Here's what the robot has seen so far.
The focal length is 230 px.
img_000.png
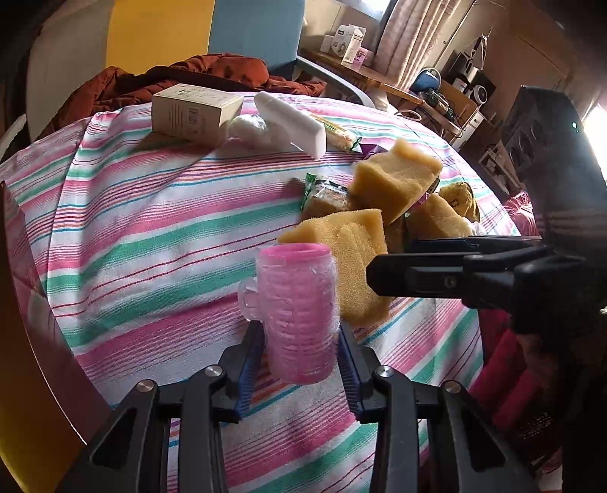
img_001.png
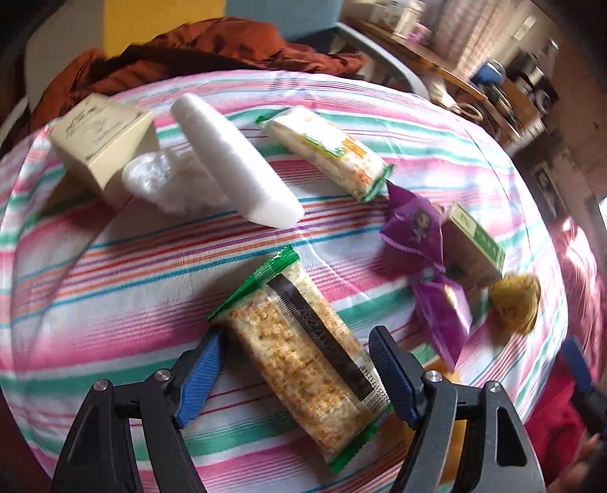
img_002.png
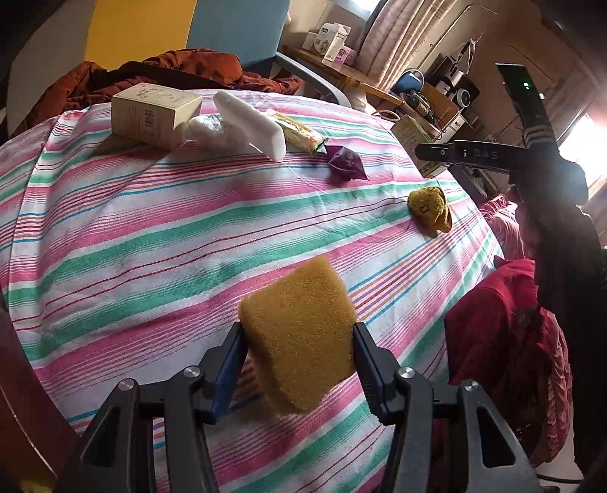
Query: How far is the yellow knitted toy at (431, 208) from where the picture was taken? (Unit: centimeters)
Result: approximately 27.8 cm
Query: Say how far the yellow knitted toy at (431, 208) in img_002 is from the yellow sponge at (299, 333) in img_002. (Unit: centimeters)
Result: approximately 27.4 cm
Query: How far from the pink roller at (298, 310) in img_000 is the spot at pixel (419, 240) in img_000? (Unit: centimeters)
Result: approximately 13.7 cm
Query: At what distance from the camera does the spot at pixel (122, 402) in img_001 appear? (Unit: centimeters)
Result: approximately 5.4 cm
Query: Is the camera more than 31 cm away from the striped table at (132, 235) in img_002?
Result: no
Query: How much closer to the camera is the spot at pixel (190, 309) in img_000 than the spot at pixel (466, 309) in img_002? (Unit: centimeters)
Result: 7.4 cm
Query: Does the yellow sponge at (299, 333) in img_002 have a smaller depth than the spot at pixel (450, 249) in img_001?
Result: yes
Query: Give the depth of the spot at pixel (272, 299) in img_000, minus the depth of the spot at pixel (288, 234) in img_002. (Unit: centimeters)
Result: -10.4 cm
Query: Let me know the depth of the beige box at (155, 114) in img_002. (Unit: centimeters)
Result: approximately 15.8 cm
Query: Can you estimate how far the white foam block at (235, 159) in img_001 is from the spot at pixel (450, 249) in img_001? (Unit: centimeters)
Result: approximately 17.7 cm
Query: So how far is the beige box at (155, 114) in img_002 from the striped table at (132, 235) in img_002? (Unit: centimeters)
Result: approximately 12.6 cm
